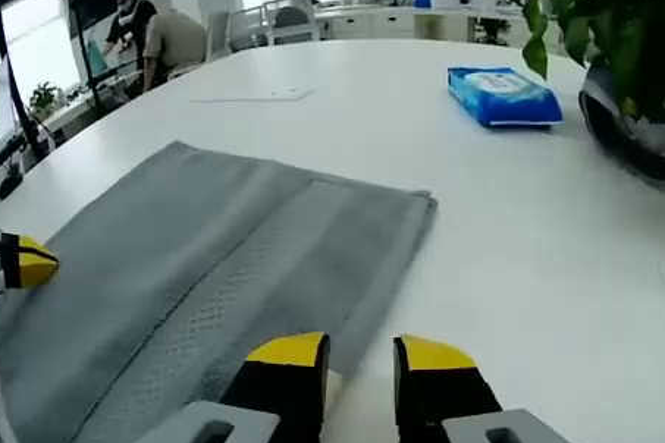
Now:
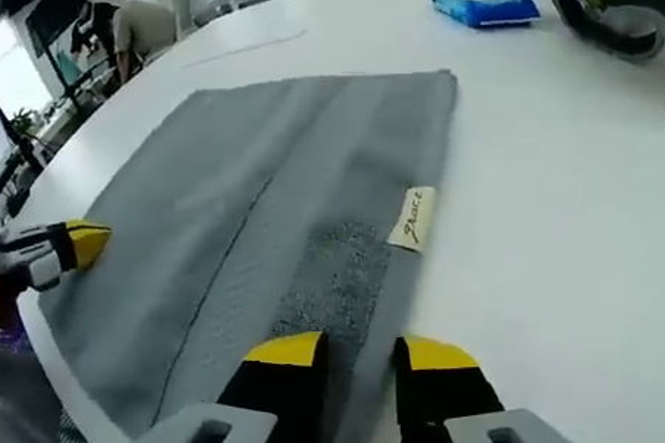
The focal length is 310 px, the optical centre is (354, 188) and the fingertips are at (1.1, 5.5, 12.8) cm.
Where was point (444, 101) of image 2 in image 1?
[413, 230]
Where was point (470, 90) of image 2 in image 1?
[454, 206]
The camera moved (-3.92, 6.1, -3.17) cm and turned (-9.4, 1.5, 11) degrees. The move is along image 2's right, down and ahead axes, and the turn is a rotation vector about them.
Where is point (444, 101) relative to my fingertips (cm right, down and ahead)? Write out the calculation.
Match in image 1: (413, 230)
Lens distortion: too large to triangulate
Estimated depth ≈ 23.9 cm
Right of the camera ≈ 7.3 cm
Down from the camera ≈ -7.1 cm
From the fingertips = (right, down, depth) − fingertips = (7.3, -7.1, 23.9) − (1.1, 5.5, 12.8) = (6.2, -12.6, 11.1) cm
If I closed now, would that point be between the fingertips? no
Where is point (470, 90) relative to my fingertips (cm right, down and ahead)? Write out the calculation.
Match in image 1: (454, 206)
Lens distortion: too large to triangulate
Estimated depth ≈ 24.7 cm
Right of the camera ≈ 10.1 cm
Down from the camera ≈ -8.6 cm
From the fingertips = (right, down, depth) − fingertips = (10.1, -8.6, 24.7) − (1.1, 5.5, 12.8) = (9.0, -14.1, 11.9) cm
If I closed now, would that point be between the fingertips? no
